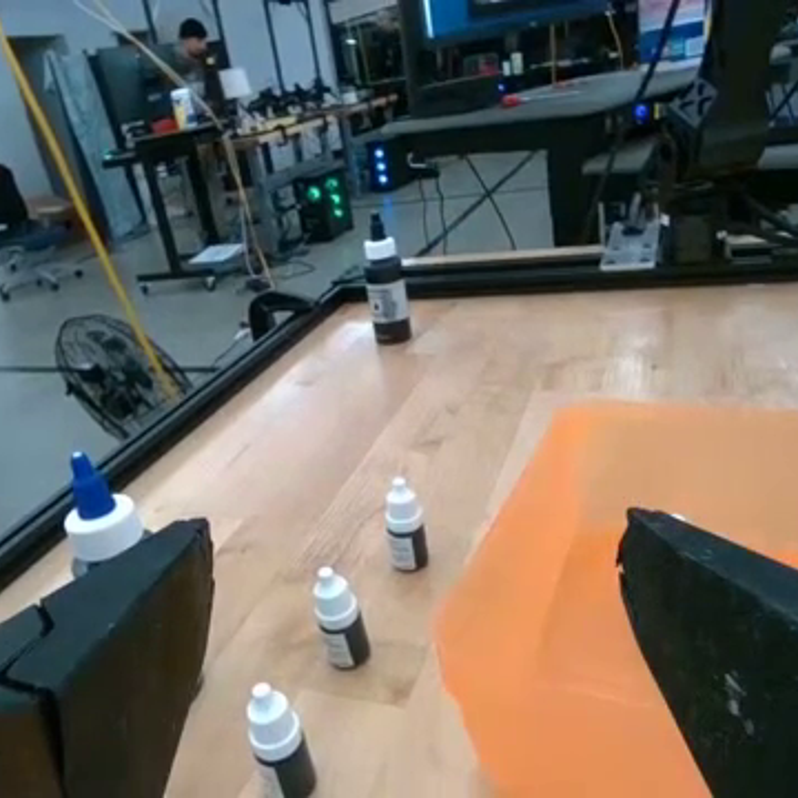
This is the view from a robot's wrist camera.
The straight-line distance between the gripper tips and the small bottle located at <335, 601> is 7.9in.
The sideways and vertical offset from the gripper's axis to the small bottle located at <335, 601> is 0.6in to the left and 4.8in down.
